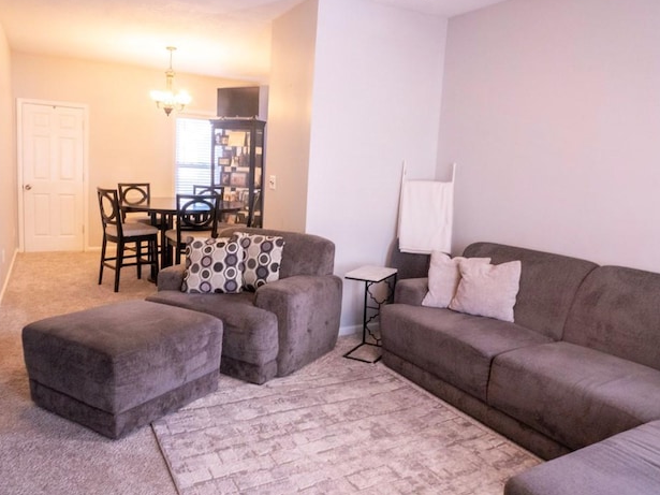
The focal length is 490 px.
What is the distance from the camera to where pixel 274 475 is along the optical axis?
2119 millimetres

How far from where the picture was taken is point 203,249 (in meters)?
3.41

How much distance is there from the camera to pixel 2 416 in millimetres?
2486

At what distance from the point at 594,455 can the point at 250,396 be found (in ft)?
5.87

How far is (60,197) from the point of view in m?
6.55

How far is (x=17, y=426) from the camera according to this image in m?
2.39

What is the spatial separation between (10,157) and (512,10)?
543 centimetres

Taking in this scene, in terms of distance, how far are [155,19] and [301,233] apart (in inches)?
94.9

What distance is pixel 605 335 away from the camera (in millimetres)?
2610

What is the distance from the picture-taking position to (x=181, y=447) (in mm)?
2287

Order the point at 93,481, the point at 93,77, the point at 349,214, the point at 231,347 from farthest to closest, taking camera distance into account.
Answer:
the point at 93,77
the point at 349,214
the point at 231,347
the point at 93,481

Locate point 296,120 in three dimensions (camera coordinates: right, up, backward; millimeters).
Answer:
(-261, 992, -3866)

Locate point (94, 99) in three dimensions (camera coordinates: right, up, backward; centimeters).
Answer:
(-310, 195, -649)

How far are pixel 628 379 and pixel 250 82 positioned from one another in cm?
640

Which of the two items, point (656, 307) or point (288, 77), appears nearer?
point (656, 307)

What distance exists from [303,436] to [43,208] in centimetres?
564

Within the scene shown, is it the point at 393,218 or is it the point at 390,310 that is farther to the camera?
the point at 393,218

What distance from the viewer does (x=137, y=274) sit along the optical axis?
212 inches

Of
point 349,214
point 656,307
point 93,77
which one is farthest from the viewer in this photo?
point 93,77

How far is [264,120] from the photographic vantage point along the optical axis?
22.9ft

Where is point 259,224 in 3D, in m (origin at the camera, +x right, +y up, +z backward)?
(-0.96, 0.30, -6.67)

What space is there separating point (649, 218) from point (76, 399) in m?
3.11

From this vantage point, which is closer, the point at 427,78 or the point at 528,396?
the point at 528,396
